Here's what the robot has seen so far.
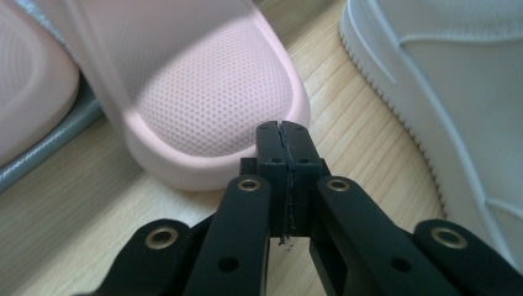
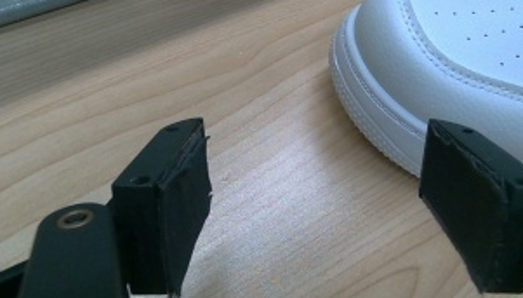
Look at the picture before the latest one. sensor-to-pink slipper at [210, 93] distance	122 millimeters
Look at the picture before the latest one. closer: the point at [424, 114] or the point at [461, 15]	The point at [461, 15]
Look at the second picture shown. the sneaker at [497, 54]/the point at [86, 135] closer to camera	The sneaker at [497, 54]
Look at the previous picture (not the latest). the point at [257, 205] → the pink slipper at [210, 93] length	71 millimeters
